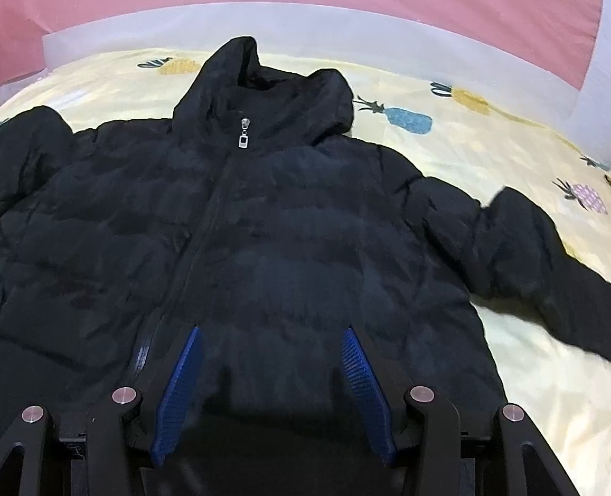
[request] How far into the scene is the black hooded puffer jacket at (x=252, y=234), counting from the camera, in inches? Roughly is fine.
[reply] About 10 inches.
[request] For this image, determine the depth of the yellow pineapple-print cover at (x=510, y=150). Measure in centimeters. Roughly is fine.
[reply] About 59 centimeters.
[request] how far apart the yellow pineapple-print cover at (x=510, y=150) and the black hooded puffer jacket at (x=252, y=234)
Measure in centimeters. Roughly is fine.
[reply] About 63 centimeters.
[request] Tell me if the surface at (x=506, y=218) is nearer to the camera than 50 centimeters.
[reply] Yes.
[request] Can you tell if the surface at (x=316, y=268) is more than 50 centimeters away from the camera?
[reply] No.
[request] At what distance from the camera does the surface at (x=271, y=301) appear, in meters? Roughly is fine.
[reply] About 0.21 meters.
